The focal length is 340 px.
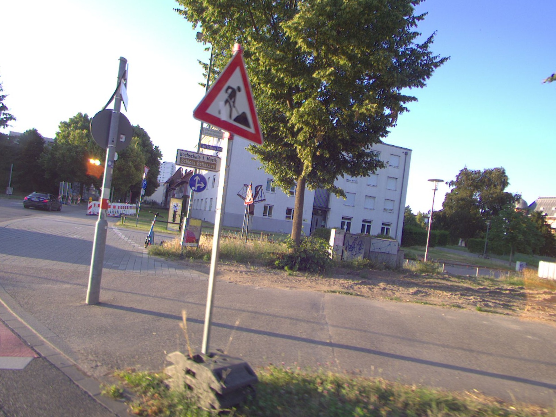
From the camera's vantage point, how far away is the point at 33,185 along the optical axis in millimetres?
65111

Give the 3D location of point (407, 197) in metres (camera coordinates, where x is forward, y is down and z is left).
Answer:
(44.29, -1.34, -16.28)

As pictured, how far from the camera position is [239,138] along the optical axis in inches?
120

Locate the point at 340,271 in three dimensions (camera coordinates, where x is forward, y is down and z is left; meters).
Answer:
(12.19, 2.13, -2.17)

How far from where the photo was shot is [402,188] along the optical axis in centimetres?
4397

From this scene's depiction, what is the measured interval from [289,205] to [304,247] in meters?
27.2

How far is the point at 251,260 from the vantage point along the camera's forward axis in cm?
1144

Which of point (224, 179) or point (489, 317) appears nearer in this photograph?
point (489, 317)

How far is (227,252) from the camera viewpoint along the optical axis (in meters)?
12.0

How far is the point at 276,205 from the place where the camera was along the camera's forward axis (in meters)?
37.9

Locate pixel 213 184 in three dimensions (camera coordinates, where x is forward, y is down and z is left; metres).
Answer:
(42.11, -2.85, 8.05)

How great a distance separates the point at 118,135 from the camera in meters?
5.04

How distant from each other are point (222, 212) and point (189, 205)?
28409 mm

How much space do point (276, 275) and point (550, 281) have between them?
61.0 ft

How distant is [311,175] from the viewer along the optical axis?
11.6m

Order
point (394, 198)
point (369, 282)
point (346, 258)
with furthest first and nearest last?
point (394, 198)
point (346, 258)
point (369, 282)

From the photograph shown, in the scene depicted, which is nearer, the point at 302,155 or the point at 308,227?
the point at 302,155

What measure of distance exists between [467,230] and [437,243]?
17.4 m

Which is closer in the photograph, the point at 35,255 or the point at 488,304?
the point at 35,255

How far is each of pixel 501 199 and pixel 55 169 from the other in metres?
86.5

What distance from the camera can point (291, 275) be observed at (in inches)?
386

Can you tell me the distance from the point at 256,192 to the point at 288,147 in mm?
22635

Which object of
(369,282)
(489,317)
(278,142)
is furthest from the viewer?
(278,142)
